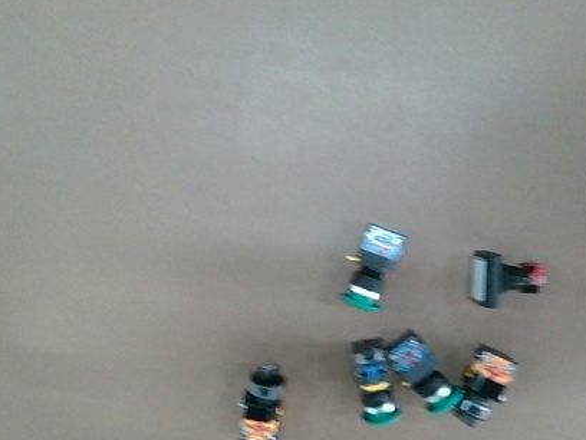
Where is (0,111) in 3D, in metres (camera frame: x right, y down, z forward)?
(-0.280, -0.103, 0.550)

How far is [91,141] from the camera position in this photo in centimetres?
54.6

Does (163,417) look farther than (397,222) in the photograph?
Yes

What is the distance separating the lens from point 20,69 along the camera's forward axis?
0.544 metres

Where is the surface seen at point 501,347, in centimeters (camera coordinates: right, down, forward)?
(20.7, 12.6, 53.3)

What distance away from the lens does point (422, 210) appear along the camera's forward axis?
1.727 ft

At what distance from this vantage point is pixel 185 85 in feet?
1.750

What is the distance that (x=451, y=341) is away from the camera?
53.7 centimetres

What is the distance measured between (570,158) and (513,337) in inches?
6.98

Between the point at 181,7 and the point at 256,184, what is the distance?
17.3cm

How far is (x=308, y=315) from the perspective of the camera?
21.49 inches

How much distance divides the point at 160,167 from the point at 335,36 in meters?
0.203

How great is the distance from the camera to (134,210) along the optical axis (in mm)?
549

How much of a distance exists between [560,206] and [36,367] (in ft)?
1.801

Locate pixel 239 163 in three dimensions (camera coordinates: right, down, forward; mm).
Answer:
(-51, -53, 537)

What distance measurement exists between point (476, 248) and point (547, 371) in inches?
5.78

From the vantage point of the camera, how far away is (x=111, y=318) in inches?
22.16

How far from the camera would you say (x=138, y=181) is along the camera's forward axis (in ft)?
1.792

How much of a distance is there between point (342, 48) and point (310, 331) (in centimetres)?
26.9
